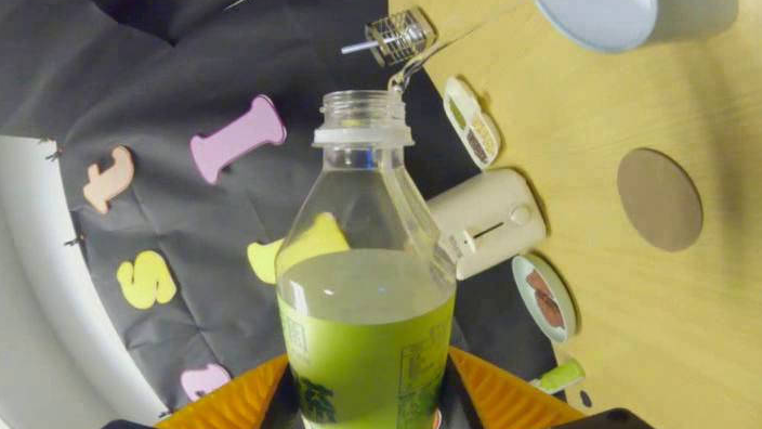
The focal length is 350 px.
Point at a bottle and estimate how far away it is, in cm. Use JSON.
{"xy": [363, 264], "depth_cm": 9.6}
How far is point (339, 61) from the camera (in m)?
0.815
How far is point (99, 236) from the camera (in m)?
0.922
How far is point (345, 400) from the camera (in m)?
0.097
